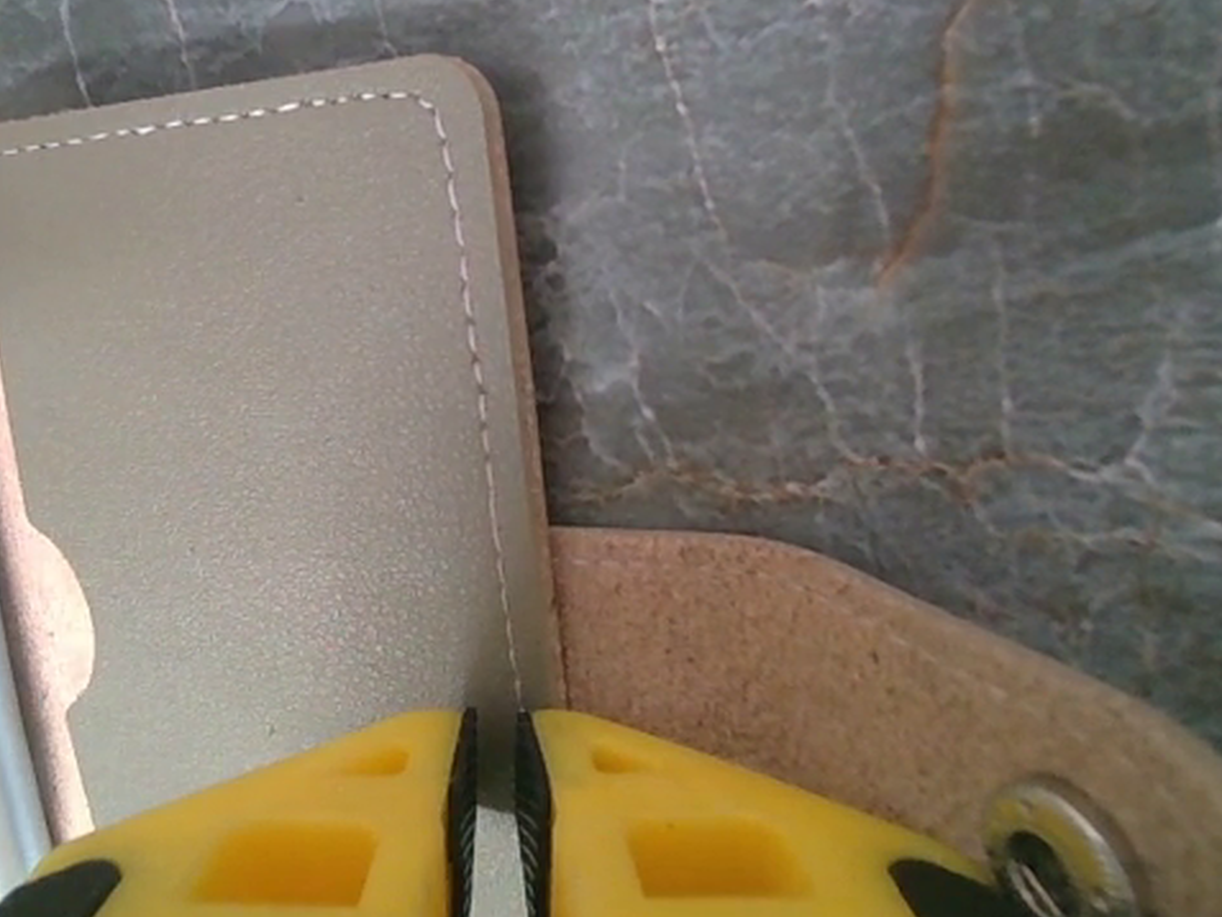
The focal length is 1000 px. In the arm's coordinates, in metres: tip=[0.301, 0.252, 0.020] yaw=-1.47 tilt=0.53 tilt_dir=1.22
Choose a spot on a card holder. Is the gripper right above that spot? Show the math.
Card holder: at (231, 357)
Spot straight below the gripper: (503, 752)
Offset right in the image ≈ -0.027 m
Offset up in the image ≈ 0.036 m
Image right, in the arm's axes = (cos(yaw), sin(yaw)) = (cos(-1.47), sin(-1.47)) = (0.101, -0.995)
Image up, in the arm's axes = (-sin(yaw), cos(yaw)) = (0.995, 0.101)
Move = offset right · image right + offset up · image up = -0.027 · (0.101, -0.995) + 0.036 · (0.995, 0.101) = (0.033, 0.031) m
New position = tip + move = (0.301, 0.252) + (0.033, 0.031) = (0.334, 0.283) m
Distance to move = √(0.033² + 0.031²) = 0.045 m
Lined up (within 0.02 m)? 0.045 ≥ 0.02, so no
